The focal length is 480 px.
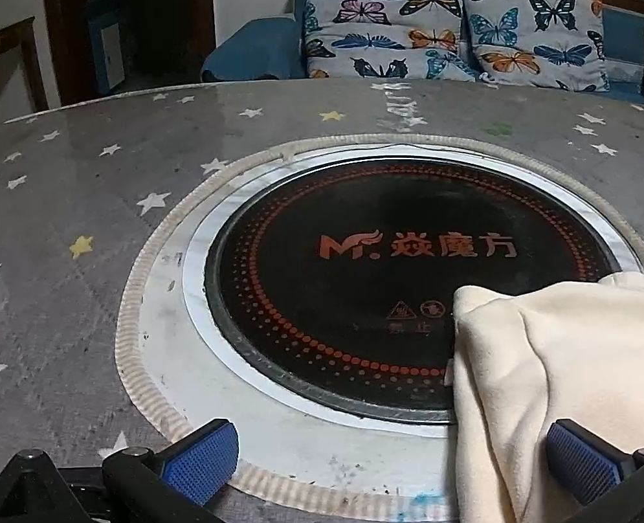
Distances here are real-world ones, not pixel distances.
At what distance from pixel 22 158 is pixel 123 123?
0.392 feet

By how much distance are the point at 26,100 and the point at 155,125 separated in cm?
227.5

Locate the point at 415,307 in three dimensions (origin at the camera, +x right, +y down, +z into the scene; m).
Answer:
(0.045, 0.022, 0.228)

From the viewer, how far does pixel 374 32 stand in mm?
1662

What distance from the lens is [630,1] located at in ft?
6.130

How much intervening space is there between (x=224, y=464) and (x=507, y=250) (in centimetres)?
20.1

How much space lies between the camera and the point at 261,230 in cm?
28.8

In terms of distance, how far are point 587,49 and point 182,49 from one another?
267.6 cm

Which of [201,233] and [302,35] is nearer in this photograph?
[201,233]

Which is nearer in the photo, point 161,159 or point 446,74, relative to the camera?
point 161,159

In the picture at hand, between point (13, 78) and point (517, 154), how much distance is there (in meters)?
2.580

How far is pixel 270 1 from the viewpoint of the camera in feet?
6.139

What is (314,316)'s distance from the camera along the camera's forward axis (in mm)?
227

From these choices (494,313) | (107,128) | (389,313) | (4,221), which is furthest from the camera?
(107,128)

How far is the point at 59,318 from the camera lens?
230mm

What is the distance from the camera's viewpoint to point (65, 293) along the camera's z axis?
0.812 feet

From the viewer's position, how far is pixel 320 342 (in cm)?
21.3

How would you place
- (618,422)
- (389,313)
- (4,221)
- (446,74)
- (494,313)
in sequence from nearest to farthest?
(618,422), (494,313), (389,313), (4,221), (446,74)

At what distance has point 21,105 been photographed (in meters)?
2.093

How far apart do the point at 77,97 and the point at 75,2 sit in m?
0.515

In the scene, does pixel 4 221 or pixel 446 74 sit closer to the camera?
pixel 4 221

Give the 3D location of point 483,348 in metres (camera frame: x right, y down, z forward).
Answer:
(0.062, 0.033, 0.175)

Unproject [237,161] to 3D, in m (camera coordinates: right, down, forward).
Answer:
(-0.066, -0.077, 0.364)
